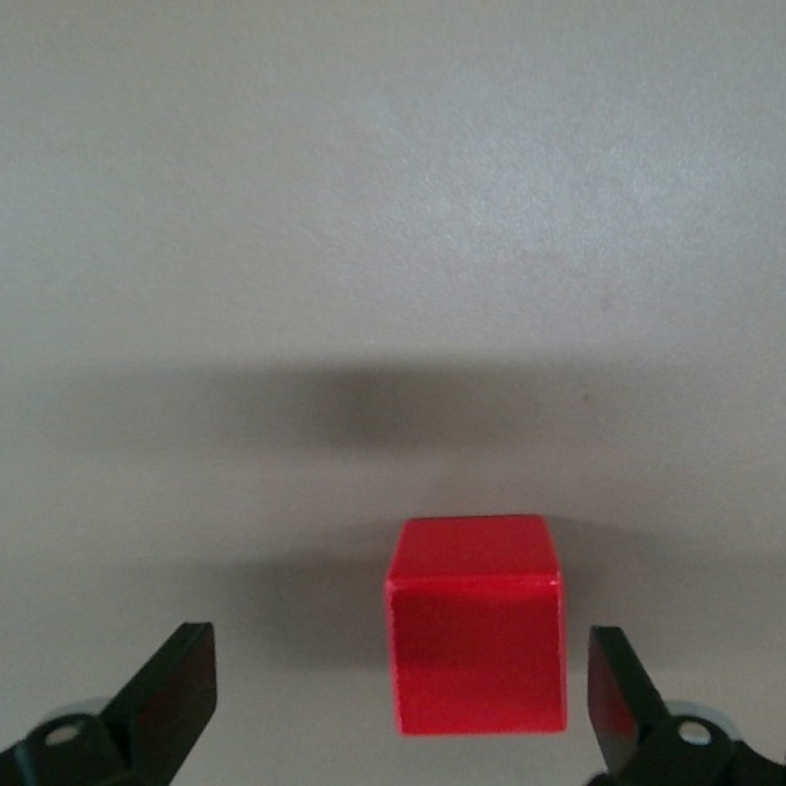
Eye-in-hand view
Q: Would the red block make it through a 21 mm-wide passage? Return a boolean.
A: False
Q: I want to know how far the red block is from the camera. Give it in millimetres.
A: Around 168 mm
